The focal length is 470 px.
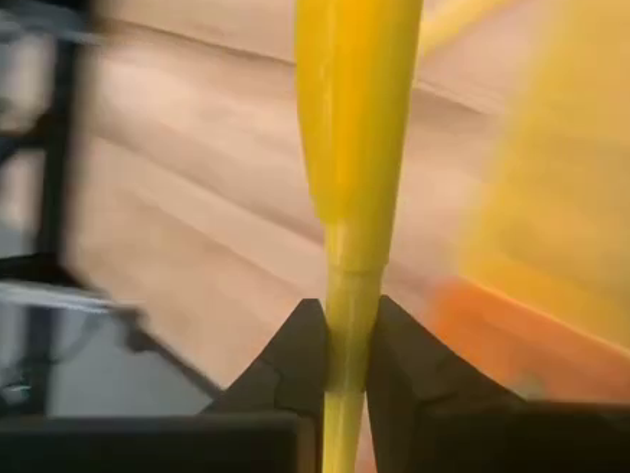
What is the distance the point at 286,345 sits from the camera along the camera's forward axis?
7.8 centimetres

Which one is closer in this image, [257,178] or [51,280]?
[257,178]

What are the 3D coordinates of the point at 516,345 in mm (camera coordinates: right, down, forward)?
(137, 74, 325)

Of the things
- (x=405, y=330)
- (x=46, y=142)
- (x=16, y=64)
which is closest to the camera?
(x=405, y=330)

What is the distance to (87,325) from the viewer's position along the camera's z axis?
627mm

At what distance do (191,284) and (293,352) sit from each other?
17.59 inches

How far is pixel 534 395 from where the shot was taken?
322mm

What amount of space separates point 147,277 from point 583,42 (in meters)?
0.469

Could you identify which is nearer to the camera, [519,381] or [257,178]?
[519,381]

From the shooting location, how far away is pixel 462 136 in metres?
0.330

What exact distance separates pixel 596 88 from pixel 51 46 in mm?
588

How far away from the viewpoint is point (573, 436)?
36 millimetres

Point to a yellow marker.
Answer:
(355,107)

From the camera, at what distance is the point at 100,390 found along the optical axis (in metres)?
0.631

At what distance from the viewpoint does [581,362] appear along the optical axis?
0.304m

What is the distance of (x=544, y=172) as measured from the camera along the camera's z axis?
305mm

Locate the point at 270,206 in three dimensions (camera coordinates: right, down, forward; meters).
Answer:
(-0.042, -0.027, 0.429)

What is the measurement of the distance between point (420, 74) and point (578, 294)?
0.183 meters
